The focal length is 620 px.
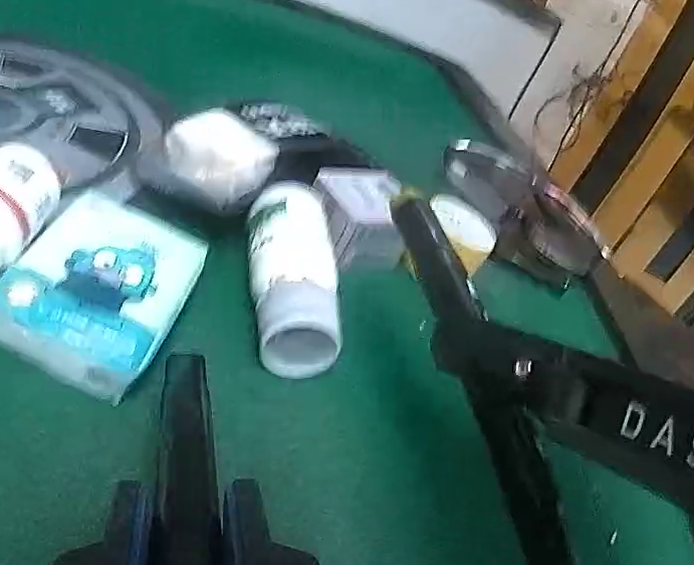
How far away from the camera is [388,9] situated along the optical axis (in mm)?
1319

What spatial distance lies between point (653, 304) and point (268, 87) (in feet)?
4.82

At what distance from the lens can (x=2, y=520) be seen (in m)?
0.13

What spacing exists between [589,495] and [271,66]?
372 millimetres

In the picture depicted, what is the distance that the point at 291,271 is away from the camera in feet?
0.72

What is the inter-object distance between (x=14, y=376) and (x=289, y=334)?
92 mm

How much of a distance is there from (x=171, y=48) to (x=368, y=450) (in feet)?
1.07

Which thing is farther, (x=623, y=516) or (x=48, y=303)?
(x=623, y=516)

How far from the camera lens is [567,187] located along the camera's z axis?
160.0 centimetres

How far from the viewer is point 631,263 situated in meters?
1.54

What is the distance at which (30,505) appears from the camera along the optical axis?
0.14m

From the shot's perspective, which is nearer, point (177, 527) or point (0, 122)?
point (177, 527)

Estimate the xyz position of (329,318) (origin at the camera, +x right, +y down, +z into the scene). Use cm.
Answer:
(-0.6, 1.2, 21.5)

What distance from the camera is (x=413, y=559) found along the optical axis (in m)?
0.19

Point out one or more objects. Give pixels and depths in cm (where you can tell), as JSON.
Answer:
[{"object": "tissue pack", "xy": [95, 293], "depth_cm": 18.3}, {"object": "plain black pen", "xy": [186, 428]}]

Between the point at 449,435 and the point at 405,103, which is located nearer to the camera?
the point at 449,435

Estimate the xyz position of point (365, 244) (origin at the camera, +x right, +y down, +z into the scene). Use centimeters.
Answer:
(0.8, -1.7, 27.9)

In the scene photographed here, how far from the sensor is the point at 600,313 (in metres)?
0.40
